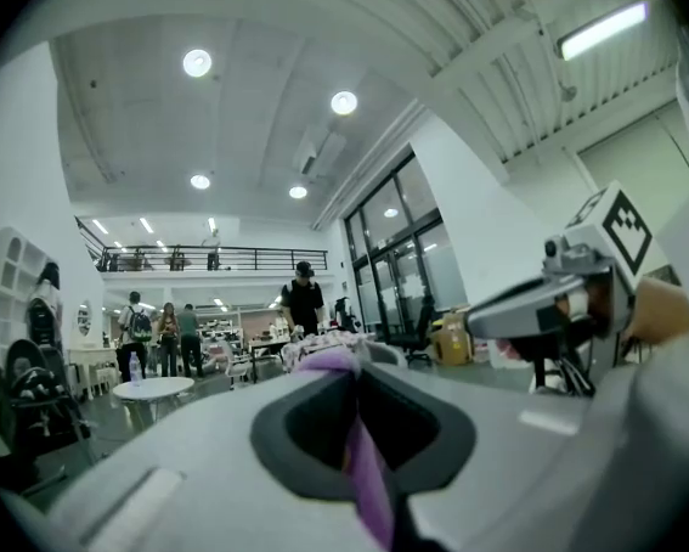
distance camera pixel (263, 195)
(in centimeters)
Estimated at 587.9 centimeters.
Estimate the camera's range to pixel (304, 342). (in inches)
I'd estimate 62.0 inches.
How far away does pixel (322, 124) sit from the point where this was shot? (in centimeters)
I'd estimate 370.2 centimeters.
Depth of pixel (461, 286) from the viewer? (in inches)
Roughly 125.6 inches.
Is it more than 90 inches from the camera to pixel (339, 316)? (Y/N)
Y
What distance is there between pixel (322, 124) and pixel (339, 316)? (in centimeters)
~526.5 centimeters
